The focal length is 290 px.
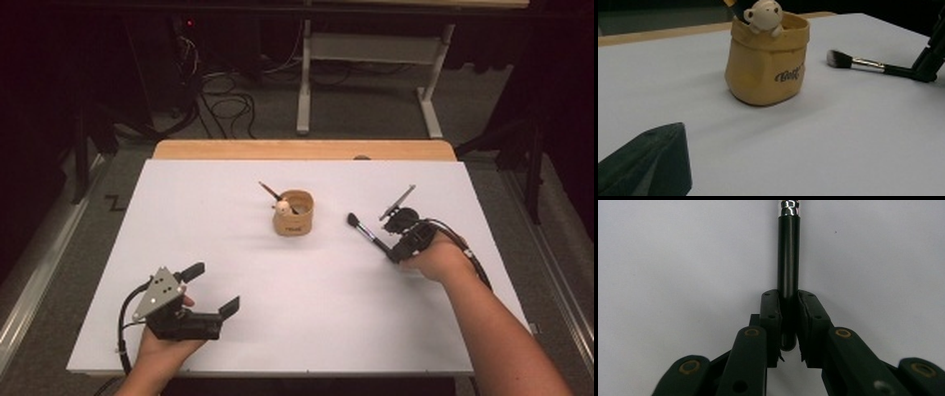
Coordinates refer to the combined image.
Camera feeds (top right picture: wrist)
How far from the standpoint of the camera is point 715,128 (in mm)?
259

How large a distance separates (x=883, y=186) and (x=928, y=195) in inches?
1.33

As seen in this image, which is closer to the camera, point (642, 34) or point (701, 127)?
point (701, 127)

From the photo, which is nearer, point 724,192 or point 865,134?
point 724,192

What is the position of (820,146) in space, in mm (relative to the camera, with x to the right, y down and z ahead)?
(43, 42, 242)

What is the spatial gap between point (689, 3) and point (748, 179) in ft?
5.722

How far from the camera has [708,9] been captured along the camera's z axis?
1.849 m

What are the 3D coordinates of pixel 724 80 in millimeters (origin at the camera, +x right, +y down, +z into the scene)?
(-53, -19, 338)

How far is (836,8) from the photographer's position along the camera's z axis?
1478 mm

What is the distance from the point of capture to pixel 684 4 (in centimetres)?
176.1

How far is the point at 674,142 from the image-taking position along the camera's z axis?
8.0cm

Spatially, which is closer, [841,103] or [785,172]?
[785,172]

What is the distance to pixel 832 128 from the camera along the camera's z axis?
0.879 ft

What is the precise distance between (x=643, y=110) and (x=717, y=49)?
170 millimetres

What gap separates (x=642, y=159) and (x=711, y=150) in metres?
0.168

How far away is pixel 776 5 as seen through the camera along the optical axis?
0.245 meters

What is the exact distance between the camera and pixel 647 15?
1.672 m

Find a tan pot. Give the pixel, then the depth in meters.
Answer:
[765,59], 0.268 meters

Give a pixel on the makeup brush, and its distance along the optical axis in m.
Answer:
(864, 65), 0.387 m
